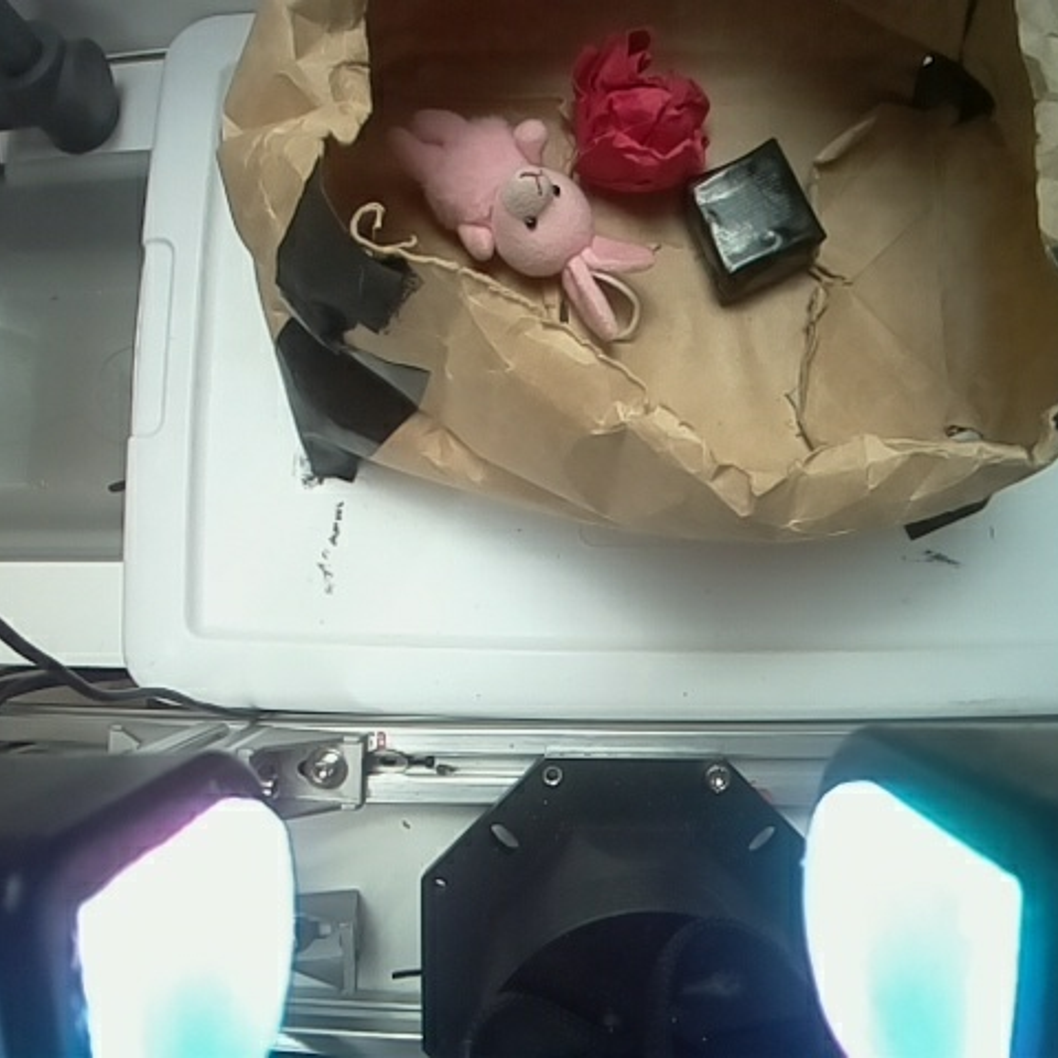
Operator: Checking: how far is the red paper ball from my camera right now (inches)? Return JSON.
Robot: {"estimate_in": 10.0}
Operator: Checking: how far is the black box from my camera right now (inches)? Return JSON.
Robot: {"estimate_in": 10.6}
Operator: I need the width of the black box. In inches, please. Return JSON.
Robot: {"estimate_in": 1.7}
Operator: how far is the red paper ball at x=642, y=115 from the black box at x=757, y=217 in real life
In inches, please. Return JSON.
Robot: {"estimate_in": 2.2}
